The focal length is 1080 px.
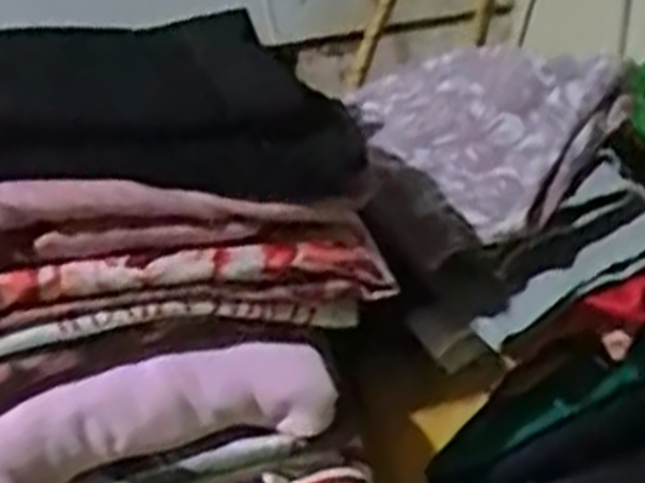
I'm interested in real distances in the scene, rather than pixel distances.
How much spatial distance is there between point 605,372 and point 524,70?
21.6cm

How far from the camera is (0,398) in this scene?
21.69 inches

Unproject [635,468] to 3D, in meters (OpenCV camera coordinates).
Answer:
(0.203, 0.148, 0.693)

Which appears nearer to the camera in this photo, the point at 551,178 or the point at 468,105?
the point at 551,178

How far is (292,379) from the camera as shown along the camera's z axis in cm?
56.4

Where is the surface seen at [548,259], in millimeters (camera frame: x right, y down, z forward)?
(139, 11, 657)

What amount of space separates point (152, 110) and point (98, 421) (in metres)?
0.191

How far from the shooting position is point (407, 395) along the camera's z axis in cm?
66.2

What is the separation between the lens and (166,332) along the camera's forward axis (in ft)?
1.828

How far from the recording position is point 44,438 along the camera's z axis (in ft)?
1.773

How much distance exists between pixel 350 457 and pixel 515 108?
0.263 m

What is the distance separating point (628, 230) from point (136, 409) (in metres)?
0.324

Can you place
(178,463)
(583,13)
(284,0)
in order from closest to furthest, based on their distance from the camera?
(178,463) < (583,13) < (284,0)

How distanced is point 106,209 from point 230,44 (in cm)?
22.2

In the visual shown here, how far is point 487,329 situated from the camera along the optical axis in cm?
63.1

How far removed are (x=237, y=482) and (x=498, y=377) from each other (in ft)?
0.549

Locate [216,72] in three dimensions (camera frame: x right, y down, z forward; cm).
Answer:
(-6.8, -10.8, 69.6)

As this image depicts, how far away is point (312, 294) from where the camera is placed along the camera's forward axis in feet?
1.871

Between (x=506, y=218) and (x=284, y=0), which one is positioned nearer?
(x=506, y=218)

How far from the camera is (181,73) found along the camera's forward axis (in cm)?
67.1

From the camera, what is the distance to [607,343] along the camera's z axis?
665 millimetres

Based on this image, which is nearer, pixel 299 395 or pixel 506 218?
pixel 299 395

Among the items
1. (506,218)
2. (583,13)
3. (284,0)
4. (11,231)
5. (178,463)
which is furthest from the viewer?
(284,0)
